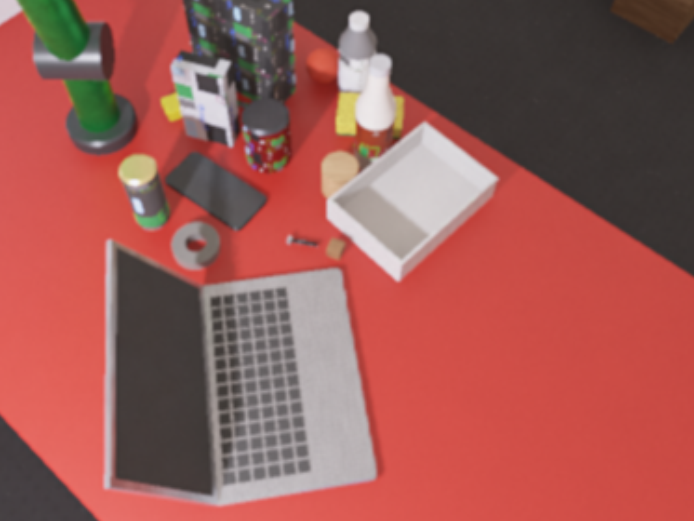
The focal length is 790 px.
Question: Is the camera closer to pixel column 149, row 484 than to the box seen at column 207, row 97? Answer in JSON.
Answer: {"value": true}

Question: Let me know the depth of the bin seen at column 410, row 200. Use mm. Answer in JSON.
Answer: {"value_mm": 1247}

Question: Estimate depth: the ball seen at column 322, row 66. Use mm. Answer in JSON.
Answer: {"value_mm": 1313}

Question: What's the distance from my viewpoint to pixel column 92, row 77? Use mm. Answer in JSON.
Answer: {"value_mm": 1126}

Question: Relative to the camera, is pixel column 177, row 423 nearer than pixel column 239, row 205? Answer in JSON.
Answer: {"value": true}

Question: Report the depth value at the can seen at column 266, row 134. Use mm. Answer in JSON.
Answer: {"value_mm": 1174}

